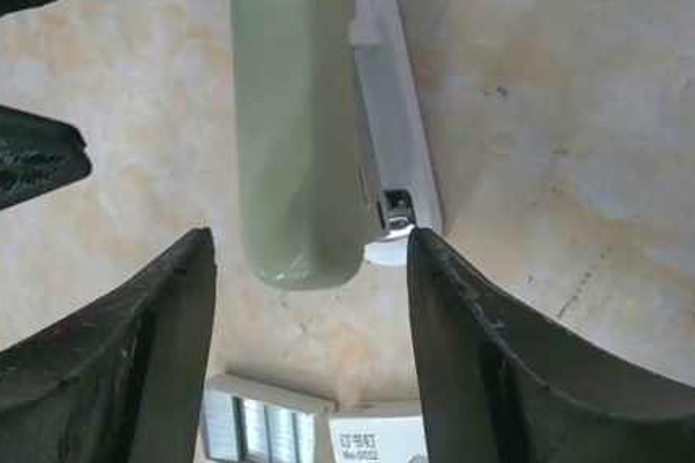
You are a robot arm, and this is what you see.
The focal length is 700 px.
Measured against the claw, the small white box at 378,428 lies right.
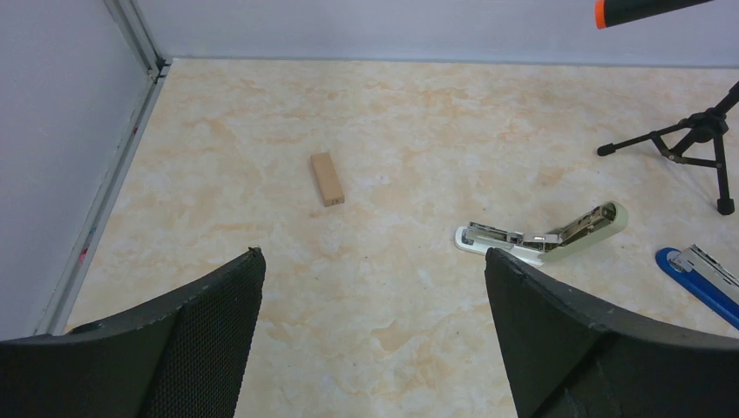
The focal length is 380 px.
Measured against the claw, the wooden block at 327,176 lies left.
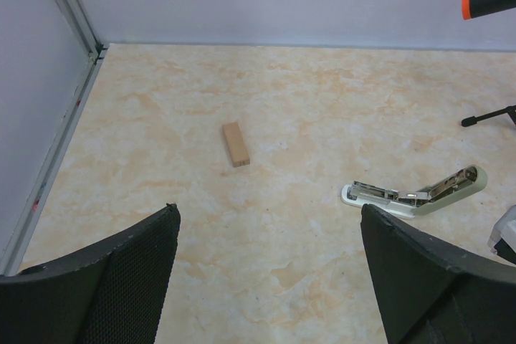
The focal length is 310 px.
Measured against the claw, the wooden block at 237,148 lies left.
